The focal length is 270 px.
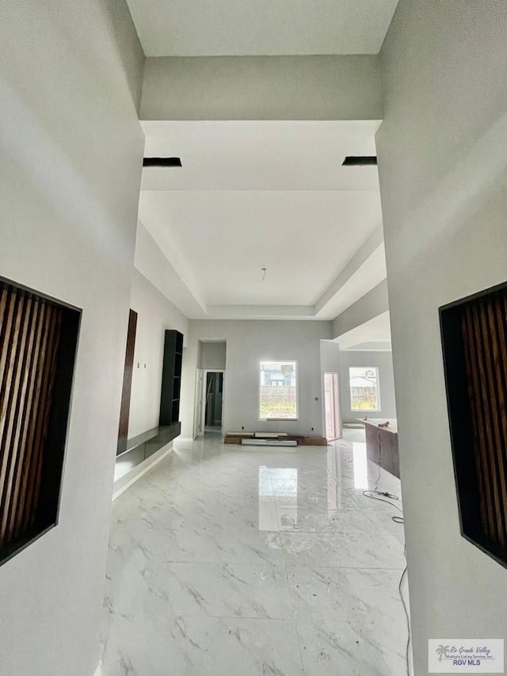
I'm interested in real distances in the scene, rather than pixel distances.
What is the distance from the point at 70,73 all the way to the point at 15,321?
1049 millimetres

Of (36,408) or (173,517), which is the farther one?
(173,517)

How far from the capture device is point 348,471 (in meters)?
5.17

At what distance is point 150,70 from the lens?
1.89 meters

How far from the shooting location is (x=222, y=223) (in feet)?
11.5

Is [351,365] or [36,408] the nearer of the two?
[36,408]

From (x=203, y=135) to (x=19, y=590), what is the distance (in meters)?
2.49

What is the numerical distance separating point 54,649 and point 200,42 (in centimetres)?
332

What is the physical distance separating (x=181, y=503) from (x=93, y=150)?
385 centimetres

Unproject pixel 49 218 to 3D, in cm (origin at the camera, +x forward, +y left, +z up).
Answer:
(102, 77, 45)

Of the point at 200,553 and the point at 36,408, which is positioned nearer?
the point at 36,408

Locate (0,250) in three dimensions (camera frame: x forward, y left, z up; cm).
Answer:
(82, 77, 26)

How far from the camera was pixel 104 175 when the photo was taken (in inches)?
54.7

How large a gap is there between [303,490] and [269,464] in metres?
1.42

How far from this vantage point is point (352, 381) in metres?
10.8

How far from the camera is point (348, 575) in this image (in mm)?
2297

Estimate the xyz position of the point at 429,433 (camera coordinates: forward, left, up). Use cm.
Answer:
(124, -81, -43)

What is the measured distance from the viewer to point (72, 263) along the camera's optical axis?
1.17 meters

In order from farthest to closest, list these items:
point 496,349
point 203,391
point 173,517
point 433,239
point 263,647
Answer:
1. point 203,391
2. point 173,517
3. point 263,647
4. point 433,239
5. point 496,349

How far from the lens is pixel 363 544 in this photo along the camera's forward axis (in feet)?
9.00

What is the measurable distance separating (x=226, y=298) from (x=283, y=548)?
17.2 feet

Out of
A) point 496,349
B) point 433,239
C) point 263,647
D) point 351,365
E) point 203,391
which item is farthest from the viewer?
point 351,365

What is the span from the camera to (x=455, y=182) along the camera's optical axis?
1072 mm
